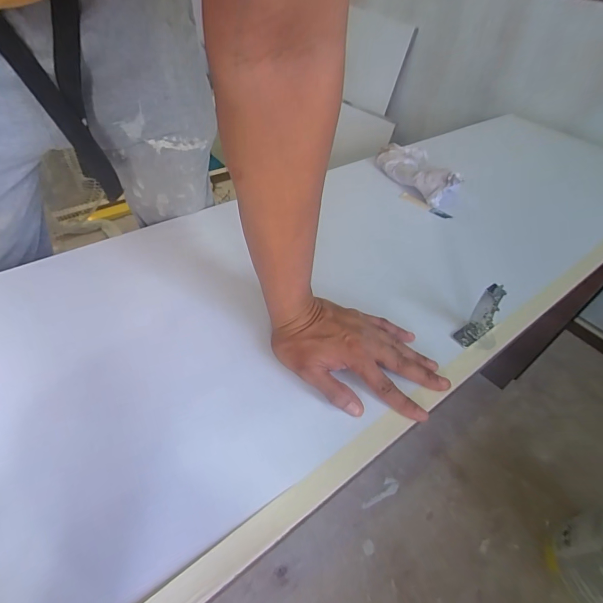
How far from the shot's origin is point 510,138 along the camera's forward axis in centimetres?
101.2

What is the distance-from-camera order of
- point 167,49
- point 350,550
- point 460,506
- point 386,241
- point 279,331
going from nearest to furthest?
point 279,331 → point 167,49 → point 386,241 → point 350,550 → point 460,506

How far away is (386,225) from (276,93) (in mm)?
425

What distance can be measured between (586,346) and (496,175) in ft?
1.98

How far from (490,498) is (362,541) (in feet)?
0.99

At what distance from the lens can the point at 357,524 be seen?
702mm

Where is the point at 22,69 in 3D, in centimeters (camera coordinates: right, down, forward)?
(-28.6, -23.8, 36.4)

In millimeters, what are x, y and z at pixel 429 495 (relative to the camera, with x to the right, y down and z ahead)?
(271, 409, 750)

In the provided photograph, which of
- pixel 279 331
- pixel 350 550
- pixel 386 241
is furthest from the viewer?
pixel 350 550

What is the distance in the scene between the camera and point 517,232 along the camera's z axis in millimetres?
895

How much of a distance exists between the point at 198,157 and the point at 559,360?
1.15 meters

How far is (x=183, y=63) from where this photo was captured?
437 mm

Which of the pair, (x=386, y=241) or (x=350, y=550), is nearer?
(x=386, y=241)

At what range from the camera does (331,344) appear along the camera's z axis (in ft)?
1.17

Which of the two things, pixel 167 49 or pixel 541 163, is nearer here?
pixel 167 49

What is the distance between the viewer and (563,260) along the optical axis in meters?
0.65

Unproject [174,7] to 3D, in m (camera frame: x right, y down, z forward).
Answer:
(-0.149, -0.344, 0.416)

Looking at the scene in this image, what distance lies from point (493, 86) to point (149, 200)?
103.3cm

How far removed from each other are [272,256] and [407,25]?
121.8cm

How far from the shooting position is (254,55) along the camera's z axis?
21.2 cm

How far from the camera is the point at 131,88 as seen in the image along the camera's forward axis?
422 mm

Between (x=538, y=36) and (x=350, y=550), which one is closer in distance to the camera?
(x=350, y=550)

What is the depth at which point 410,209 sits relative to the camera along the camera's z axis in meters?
0.62
